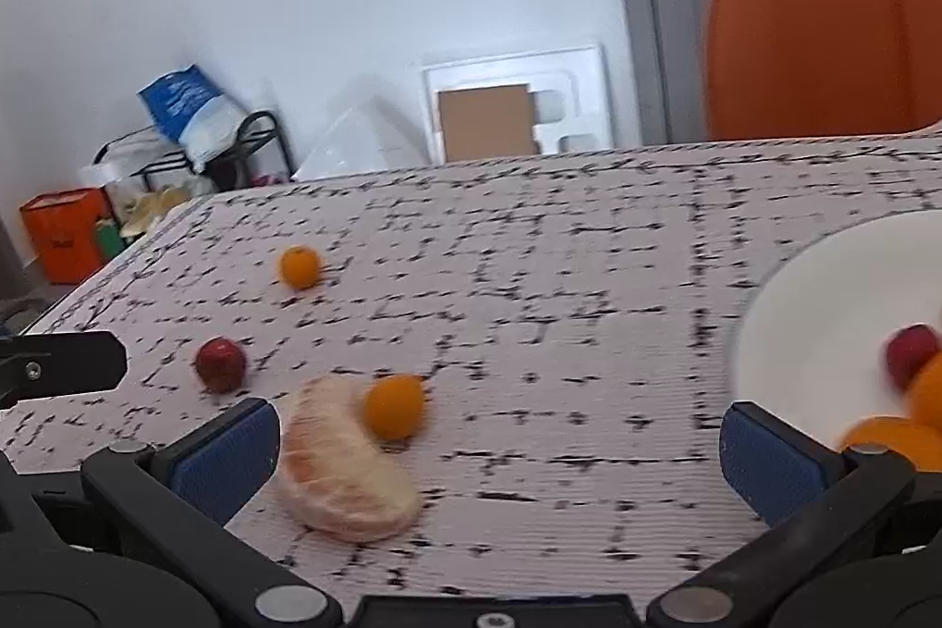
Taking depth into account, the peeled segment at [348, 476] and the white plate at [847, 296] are 197 mm apart.
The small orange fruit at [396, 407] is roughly 24 mm across.
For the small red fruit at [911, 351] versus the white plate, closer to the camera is the small red fruit.
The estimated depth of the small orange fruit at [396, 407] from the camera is 255 mm.
